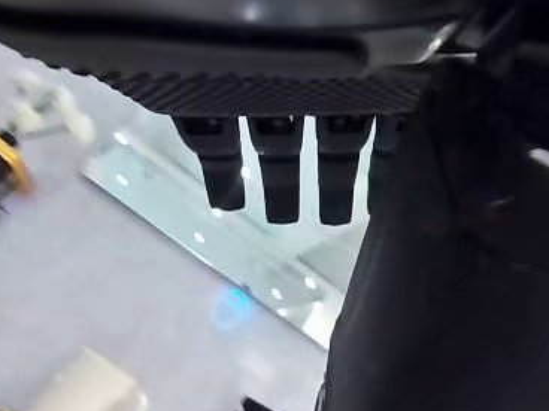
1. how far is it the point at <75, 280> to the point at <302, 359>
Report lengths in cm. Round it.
around 33 centimetres
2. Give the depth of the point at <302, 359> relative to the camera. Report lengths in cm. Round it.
around 68 centimetres
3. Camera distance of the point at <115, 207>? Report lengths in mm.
around 685 millimetres
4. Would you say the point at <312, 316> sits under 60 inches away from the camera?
yes
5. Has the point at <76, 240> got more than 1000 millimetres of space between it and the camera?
no
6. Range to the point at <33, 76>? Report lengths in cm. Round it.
around 70 centimetres
